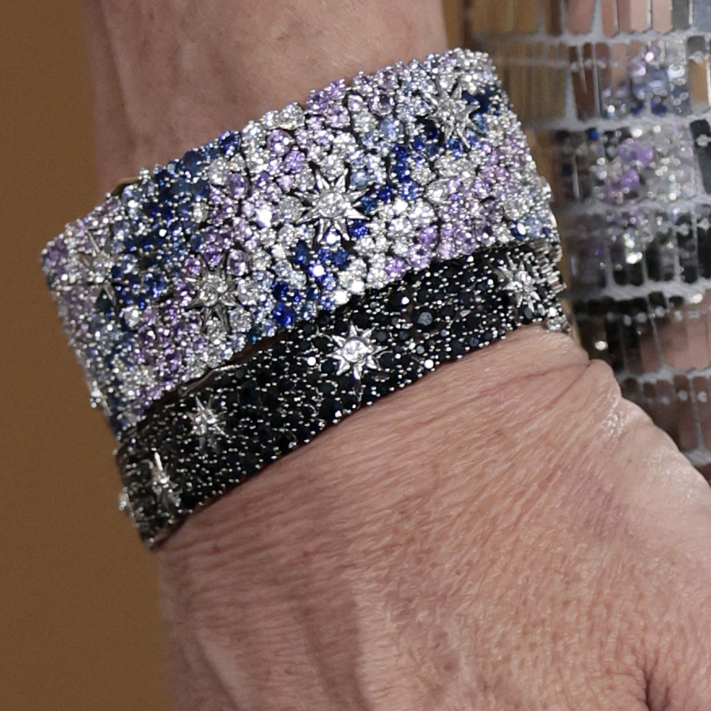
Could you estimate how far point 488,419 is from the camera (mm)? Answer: 608
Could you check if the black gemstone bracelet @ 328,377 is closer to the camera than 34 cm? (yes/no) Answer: No.
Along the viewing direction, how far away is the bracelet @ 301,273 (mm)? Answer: 609
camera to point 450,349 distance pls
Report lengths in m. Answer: 0.609
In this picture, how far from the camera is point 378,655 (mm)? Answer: 609
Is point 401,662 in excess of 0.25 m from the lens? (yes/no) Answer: Yes.
